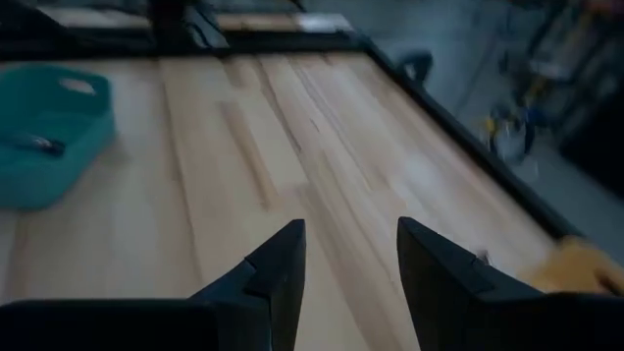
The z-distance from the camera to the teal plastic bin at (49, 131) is 35.0 cm.
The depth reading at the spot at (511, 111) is 209.4 cm.
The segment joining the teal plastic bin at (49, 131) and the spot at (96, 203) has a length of 12.2 cm.
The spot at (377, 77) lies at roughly 58.8 cm from the camera.
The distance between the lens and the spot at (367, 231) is 33.5 cm.
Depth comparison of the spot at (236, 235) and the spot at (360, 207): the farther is the spot at (360, 207).
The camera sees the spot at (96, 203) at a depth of 30.3 cm.
